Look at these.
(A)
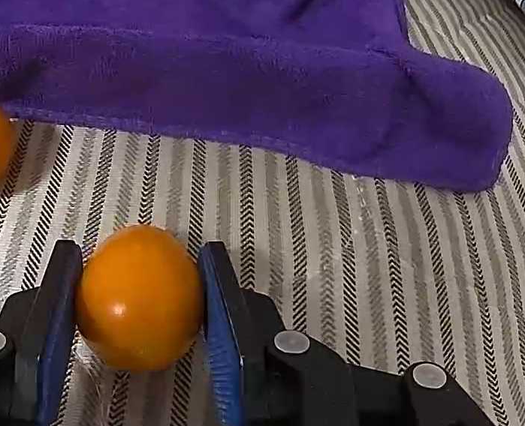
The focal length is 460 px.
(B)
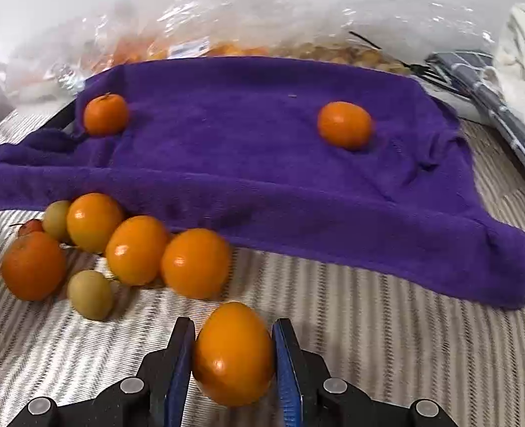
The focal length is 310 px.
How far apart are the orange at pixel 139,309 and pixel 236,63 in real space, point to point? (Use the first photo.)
That's roughly 7.9 cm.
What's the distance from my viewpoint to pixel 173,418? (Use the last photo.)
It's roughly 6.3 cm from the lens.
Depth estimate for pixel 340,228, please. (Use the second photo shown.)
14.4 cm.
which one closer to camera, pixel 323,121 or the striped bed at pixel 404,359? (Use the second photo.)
The closer one is the striped bed at pixel 404,359.
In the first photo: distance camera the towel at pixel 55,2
18.3 cm or so.
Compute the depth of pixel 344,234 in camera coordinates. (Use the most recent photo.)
14.5 cm, roughly.
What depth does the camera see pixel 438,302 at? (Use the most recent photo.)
Close to 13.8 cm.
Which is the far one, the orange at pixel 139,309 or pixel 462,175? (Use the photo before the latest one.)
That would be pixel 462,175.
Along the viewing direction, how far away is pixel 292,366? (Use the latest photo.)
Approximately 8.2 cm.
